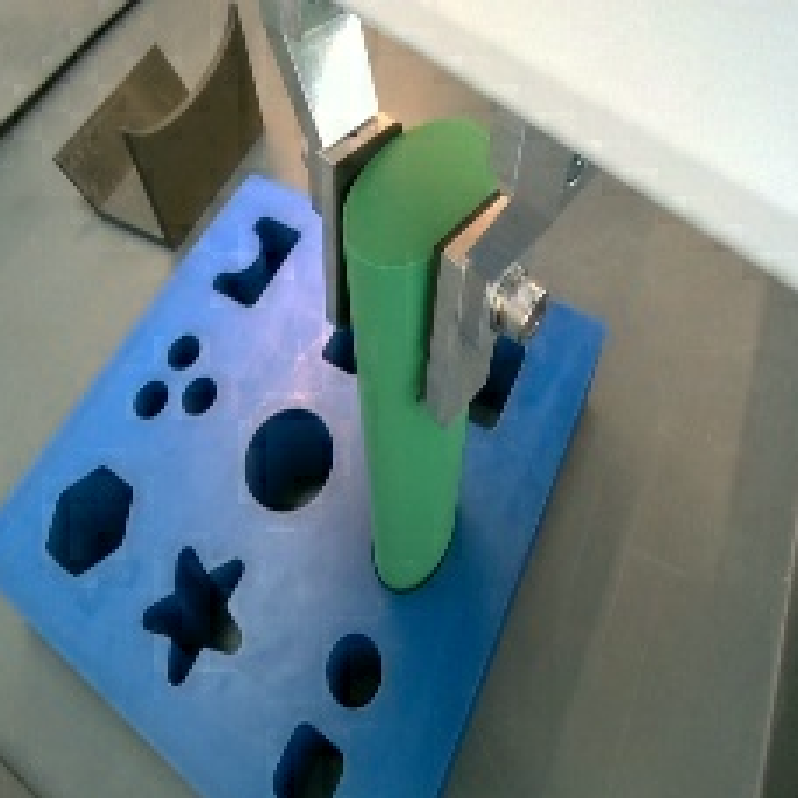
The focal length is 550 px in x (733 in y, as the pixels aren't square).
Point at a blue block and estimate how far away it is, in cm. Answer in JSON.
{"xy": [316, 708], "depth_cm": 21.3}
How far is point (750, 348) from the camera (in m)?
0.311
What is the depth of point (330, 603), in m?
0.229
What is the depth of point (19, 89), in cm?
49.8
